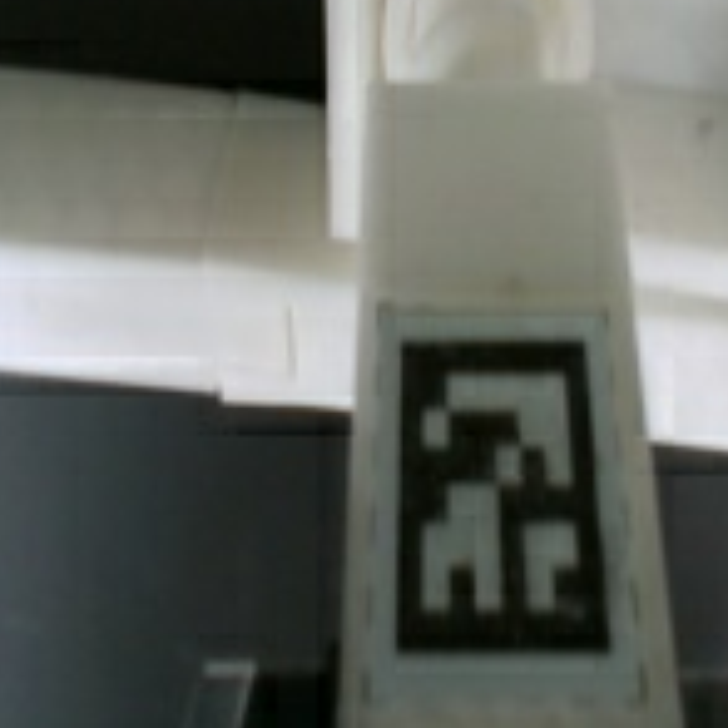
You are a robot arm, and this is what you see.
depth reading for the spot at pixel (289, 636) (cm): 26
closer to viewer the spot at pixel (52, 195) vs the spot at pixel (680, 641): spot at pixel (52, 195)
the spot at pixel (671, 185) depth value (cm): 14
depth order the spot at pixel (264, 522) vs the spot at pixel (666, 373) - farther: spot at pixel (264, 522)
